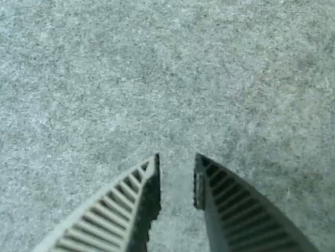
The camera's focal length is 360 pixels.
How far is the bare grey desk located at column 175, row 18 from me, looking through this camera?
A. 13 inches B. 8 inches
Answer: B
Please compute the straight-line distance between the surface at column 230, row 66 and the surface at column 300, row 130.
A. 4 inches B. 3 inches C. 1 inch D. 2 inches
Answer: D
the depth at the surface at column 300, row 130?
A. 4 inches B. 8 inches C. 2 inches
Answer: B
